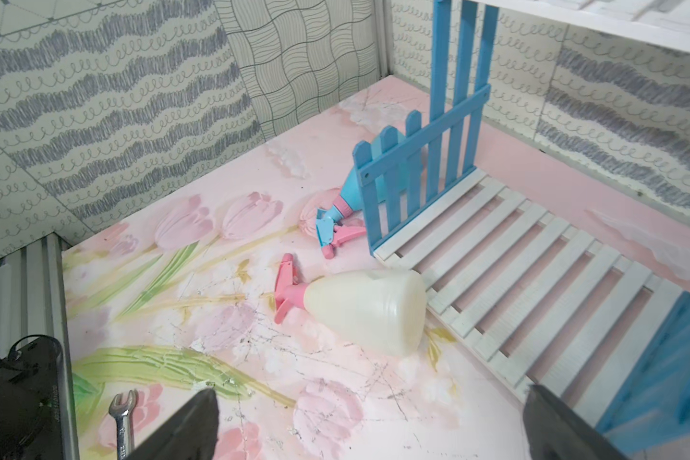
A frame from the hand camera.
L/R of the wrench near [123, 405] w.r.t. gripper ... left
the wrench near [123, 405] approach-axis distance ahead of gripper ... 16.6 centimetres
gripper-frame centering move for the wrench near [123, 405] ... left 26.7 centimetres and down 23.6 centimetres
